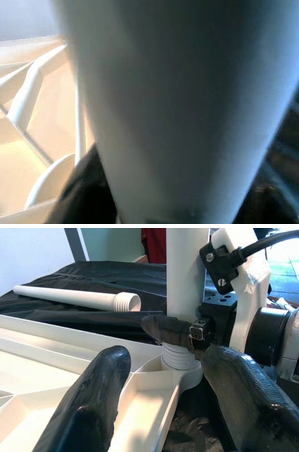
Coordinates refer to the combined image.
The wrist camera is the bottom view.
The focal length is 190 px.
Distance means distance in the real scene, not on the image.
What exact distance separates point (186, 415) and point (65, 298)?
1.028ft

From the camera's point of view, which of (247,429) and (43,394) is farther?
(43,394)

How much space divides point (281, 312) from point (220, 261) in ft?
0.197

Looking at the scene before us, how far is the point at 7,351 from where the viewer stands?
0.833 feet

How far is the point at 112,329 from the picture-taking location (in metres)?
0.295

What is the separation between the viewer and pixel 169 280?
153 mm

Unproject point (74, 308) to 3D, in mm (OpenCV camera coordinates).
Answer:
(-146, -61, 364)

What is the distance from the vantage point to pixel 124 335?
28.9 cm

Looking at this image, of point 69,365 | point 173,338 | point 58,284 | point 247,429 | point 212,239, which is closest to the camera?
point 247,429

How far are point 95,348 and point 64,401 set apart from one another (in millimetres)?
192

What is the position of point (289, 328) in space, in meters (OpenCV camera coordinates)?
(0.092, -0.008, 0.125)

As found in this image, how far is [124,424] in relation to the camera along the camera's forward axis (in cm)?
17.0

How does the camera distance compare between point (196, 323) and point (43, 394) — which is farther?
point (43, 394)

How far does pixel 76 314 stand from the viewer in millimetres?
323

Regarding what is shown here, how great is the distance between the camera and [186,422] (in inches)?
7.21

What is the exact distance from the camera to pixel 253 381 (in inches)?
2.49

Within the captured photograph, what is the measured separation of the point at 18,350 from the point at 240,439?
0.890 ft
